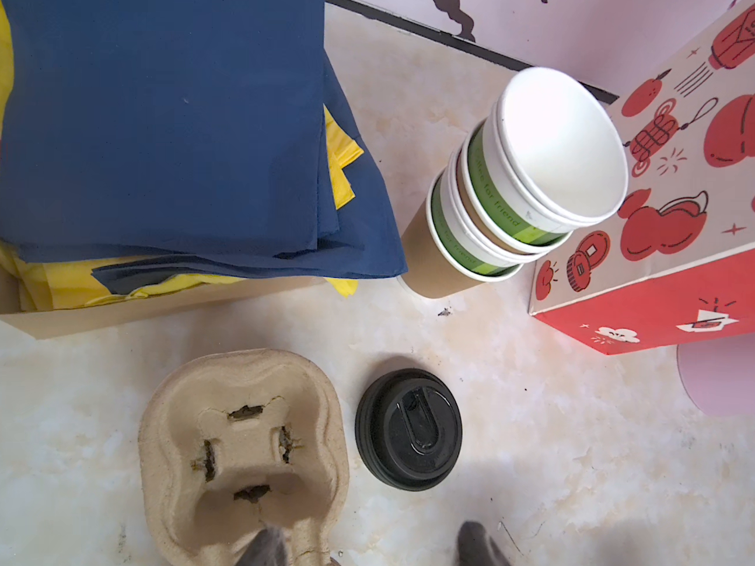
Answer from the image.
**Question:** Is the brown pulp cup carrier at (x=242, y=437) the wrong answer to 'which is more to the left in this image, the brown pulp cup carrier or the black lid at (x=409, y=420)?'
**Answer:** no

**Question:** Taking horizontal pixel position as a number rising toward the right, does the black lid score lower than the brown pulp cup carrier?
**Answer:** no

